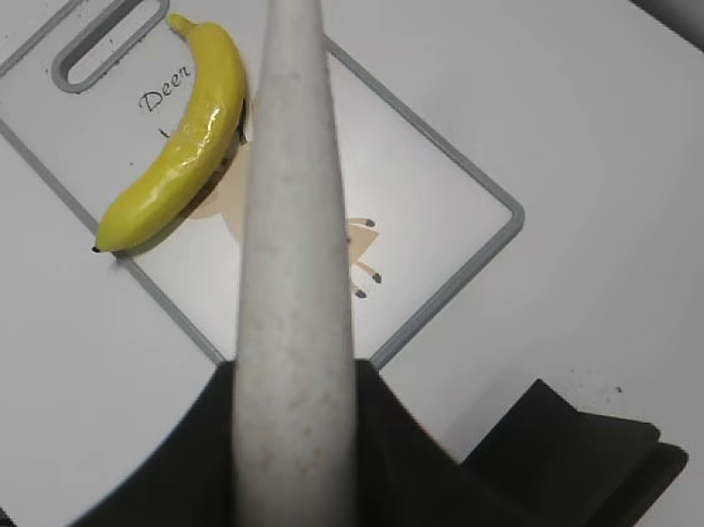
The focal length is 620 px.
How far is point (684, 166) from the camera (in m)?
0.405
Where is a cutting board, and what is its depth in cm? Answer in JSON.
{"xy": [90, 99], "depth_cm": 47.2}
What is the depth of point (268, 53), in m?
0.114
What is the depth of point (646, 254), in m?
0.401
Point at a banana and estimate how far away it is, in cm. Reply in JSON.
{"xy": [193, 154], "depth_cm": 41.9}
